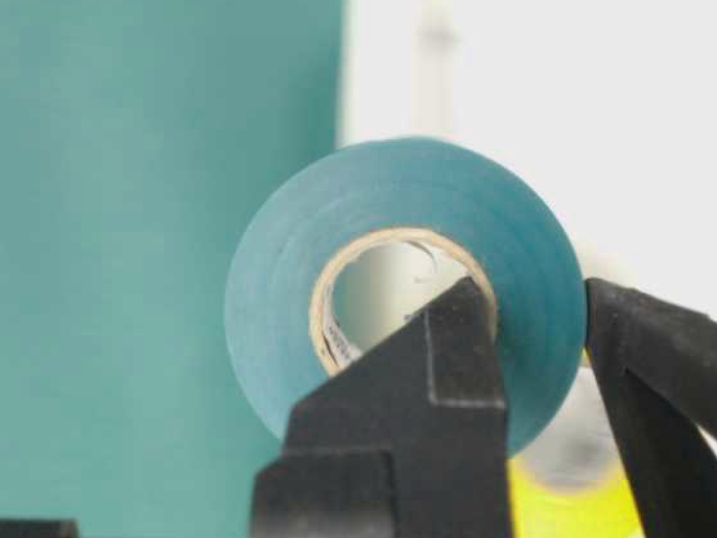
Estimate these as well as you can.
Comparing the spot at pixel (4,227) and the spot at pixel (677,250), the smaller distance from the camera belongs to the spot at pixel (4,227).
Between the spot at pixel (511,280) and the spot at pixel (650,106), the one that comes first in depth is the spot at pixel (511,280).
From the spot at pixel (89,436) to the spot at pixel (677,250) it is 7.1 inches.
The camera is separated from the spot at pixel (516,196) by 6.1 inches.
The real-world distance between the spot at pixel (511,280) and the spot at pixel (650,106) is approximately 5.4 inches.
